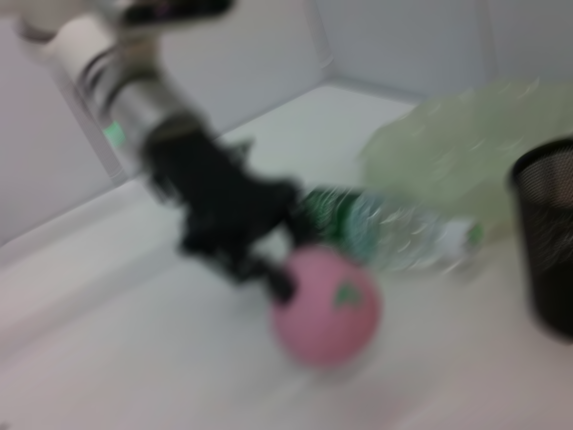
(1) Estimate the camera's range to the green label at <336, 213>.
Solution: 46.1 centimeters
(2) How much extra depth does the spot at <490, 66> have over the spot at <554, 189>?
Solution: 23.8 centimeters
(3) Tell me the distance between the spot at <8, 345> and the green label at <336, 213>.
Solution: 37.3 centimeters
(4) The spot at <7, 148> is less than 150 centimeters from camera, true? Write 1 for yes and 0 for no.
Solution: 1
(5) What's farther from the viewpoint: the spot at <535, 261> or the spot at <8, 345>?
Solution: the spot at <8, 345>
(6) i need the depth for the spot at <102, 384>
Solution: 46.3 centimeters
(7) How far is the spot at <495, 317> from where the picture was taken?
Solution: 38.0 centimeters
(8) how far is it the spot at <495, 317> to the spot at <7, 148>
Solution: 70.3 centimeters
